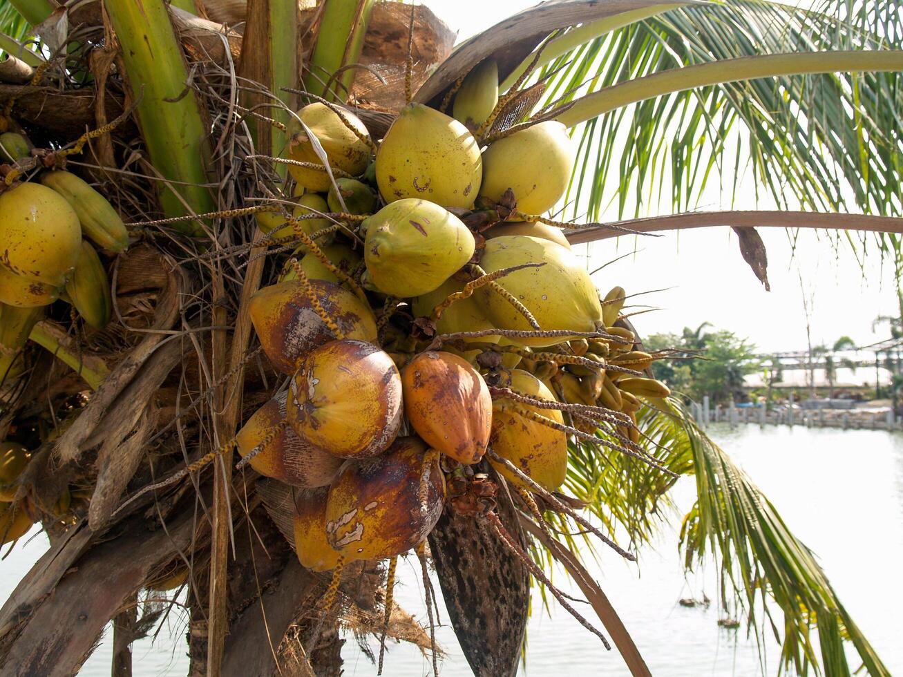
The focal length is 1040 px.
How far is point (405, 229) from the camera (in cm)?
154.1
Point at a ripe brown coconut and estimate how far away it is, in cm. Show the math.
Position in the image: (303, 321)
Endpoints: (253, 326), (372, 311)
Span in the image = √((372 - 253)² + (326 - 311)²) = 120 px
Actual span ≈ 18.4 cm
Depth = focal length × actual span / span in the image = 1040 × 18.4 / 120 = 159.5 cm
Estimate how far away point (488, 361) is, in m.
1.731
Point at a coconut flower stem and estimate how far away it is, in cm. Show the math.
Position in the image: (558, 503)
Endpoints: (488, 449), (634, 561)
Span in the image = √((634 - 488)² + (561 - 449)²) = 184 px
Actual span ≈ 28.5 cm
Depth = focal length × actual span / span in the image = 1040 × 28.5 / 184 = 161.1 cm
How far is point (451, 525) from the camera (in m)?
1.952
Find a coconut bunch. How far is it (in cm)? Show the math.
Position in the image: (431, 327)
Endpoints: (390, 580), (480, 66)
Span in the image = √((480 - 390)² + (580 - 66)²) = 522 px
Actual span ≈ 84.1 cm
Depth = focal length × actual span / span in the image = 1040 × 84.1 / 522 = 167.6 cm
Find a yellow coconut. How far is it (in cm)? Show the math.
Position in the image: (539, 288)
Endpoints: (483, 256), (600, 322)
Span in the image = √((600 - 483)² + (322 - 256)²) = 134 px
Actual span ≈ 21.6 cm
Depth = focal length × actual span / span in the image = 1040 × 21.6 / 134 = 167.6 cm
